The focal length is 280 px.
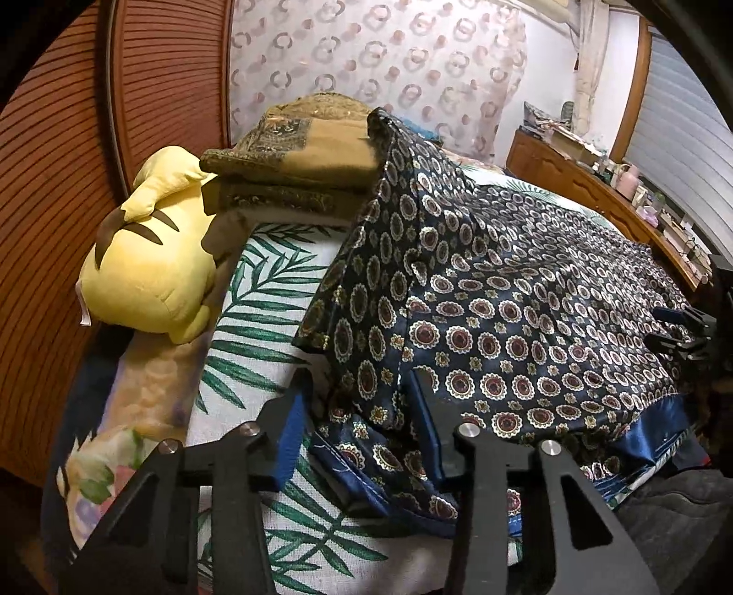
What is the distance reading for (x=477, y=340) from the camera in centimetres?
14.9

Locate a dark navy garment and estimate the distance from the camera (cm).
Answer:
(504, 293), 17.2 cm

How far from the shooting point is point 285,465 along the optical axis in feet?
0.239

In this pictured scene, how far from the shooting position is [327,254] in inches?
7.60

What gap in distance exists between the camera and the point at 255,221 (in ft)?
0.666

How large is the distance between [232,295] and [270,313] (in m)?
0.028

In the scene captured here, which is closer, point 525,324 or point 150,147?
point 525,324

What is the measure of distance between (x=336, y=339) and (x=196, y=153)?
103.5 centimetres

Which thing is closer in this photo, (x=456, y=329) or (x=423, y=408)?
(x=423, y=408)

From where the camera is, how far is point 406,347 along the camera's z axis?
147mm

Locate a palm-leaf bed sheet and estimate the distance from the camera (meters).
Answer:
[270,321], 0.150 meters

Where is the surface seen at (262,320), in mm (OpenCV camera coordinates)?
(-53, 7, 150)

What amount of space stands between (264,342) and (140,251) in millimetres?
322

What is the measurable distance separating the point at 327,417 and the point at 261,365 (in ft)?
0.144

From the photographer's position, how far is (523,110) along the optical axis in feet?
5.352

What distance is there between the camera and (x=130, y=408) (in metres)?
0.301

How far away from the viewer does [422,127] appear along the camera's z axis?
181.8 centimetres

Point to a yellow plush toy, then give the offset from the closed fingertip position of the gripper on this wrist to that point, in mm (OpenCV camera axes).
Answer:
[150,256], offset (-293, -105, 185)

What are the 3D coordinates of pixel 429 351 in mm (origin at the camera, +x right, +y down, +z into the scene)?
(37, 24, 147)
